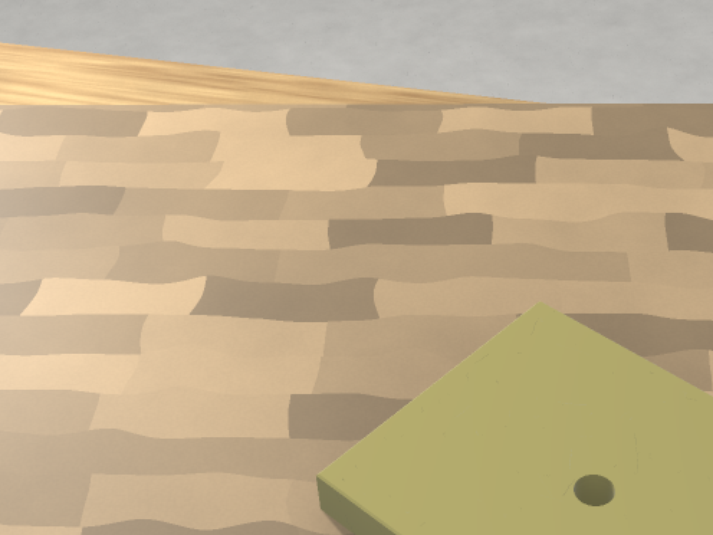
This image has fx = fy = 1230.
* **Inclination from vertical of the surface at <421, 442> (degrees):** 90
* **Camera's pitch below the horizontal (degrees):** 39
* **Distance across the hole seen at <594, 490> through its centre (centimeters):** 0.9
